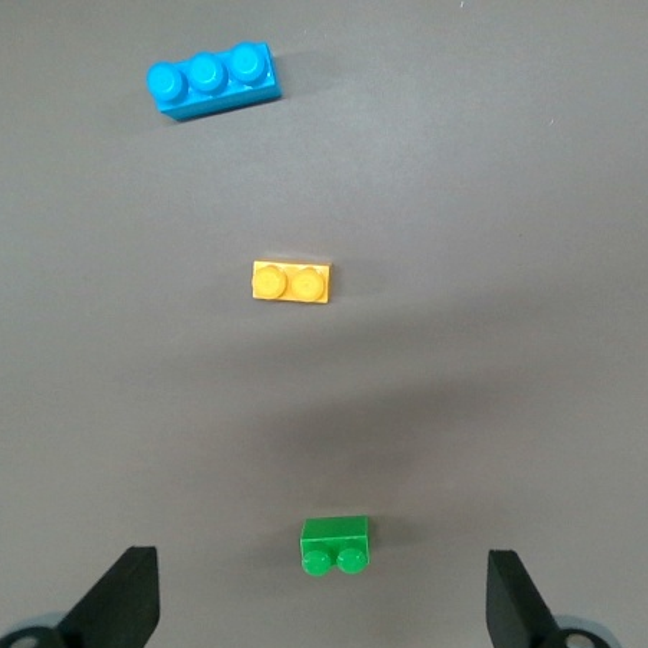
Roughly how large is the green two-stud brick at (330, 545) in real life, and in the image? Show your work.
Actual size ≈ 6.2 cm
Edges: (300, 547), (368, 544)
Apparent size = √((368 - 300)² + (547 - 544)²) = 68 px
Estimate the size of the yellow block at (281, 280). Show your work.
Actual size ≈ 6.3 cm
Edges: (252, 279), (329, 284)
Apparent size = √((329 - 252)² + (284 - 279)²) = 77 px
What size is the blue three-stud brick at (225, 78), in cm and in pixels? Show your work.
Actual size ≈ 9.2 cm
Edges: (152, 95), (273, 68)
Apparent size = √((273 - 152)² + (95 - 68)²) = 124 px
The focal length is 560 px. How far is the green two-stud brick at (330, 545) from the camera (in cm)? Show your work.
Depth = focal length × actual size / apparent size = 560 × 6.2 / 68 = 51.1 cm
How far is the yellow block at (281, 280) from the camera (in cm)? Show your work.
Depth = focal length × actual size / apparent size = 560 × 6.3 / 77 = 45.8 cm
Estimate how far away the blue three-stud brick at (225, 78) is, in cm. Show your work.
Depth = focal length × actual size / apparent size = 560 × 9.2 / 124 = 41.5 cm
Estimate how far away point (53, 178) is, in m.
0.475
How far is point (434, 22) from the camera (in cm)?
44.8
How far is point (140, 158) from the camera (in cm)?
47.2
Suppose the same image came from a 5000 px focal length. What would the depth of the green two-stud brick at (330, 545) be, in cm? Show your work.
Depth = focal length × actual size / apparent size = 5000 × 6.2 / 68 = 455.9 cm
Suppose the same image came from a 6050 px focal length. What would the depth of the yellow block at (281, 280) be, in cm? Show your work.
Depth = focal length × actual size / apparent size = 6050 × 6.3 / 77 = 495.0 cm
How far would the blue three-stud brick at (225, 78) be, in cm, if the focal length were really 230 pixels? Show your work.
Depth = focal length × actual size / apparent size = 230 × 9.2 / 124 = 17.1 cm
